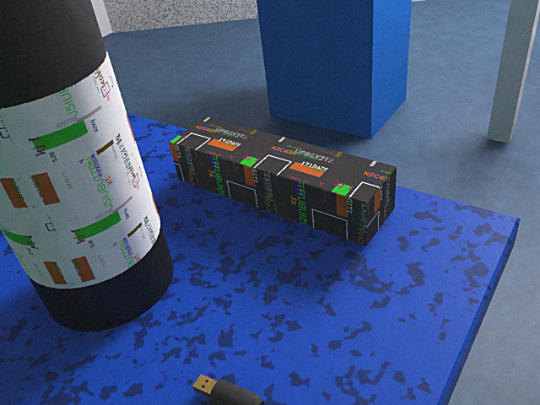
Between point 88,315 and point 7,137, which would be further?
point 88,315

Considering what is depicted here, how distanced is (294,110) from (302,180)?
146.6cm

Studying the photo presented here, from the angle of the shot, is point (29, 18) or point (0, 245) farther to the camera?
point (0, 245)

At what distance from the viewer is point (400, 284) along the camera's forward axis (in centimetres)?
32.6

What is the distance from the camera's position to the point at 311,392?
27.4cm

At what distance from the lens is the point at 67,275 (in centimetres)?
29.2

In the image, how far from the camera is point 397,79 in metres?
1.731

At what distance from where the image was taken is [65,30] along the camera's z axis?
0.229 m

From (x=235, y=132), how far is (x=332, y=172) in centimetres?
9.9

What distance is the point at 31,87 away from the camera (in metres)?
0.227

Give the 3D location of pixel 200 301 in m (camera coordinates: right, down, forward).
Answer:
(-0.045, 0.064, 0.333)

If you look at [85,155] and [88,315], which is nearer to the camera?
[85,155]

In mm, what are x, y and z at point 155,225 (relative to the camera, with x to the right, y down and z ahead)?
(-72, 15, 323)

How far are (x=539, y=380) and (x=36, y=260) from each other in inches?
38.46

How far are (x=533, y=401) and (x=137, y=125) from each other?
2.815 ft

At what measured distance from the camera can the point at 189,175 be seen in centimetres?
43.0

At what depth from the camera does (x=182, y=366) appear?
0.295 meters

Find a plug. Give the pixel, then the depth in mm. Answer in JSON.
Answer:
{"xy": [225, 392], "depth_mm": 265}
